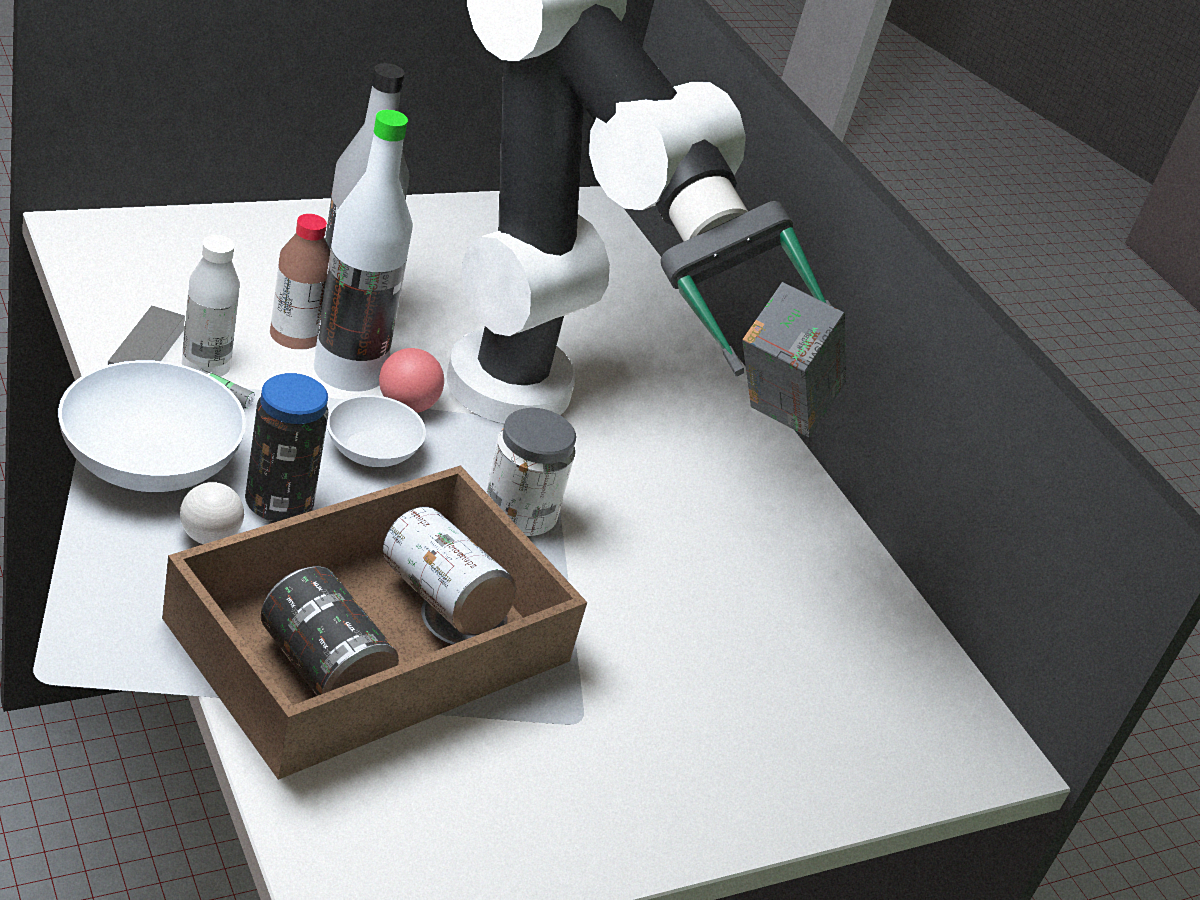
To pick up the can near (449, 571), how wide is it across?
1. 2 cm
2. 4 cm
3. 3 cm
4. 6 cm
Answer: 4. 6 cm
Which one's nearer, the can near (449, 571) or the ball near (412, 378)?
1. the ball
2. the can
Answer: 2. the can
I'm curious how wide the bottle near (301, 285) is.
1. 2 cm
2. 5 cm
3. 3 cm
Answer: 2. 5 cm
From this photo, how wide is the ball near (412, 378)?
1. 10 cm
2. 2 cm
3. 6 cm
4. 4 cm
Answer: 3. 6 cm
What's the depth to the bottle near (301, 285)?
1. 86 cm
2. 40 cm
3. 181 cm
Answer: 3. 181 cm
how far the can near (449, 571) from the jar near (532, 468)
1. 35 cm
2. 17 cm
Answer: 2. 17 cm
